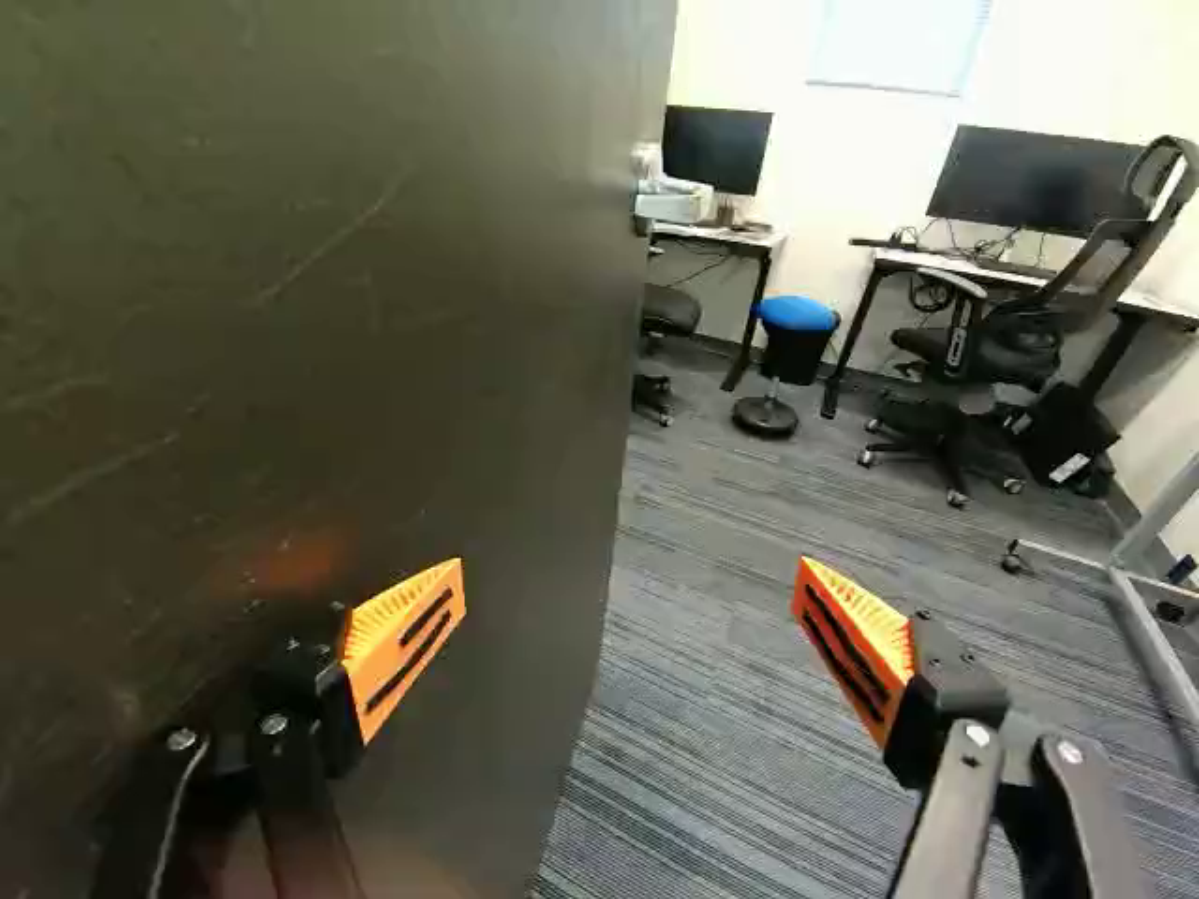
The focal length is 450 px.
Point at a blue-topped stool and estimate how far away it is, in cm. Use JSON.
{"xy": [797, 323], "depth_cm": 177.1}
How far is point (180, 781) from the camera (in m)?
0.09
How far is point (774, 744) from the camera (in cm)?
97.1
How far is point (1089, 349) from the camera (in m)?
2.13
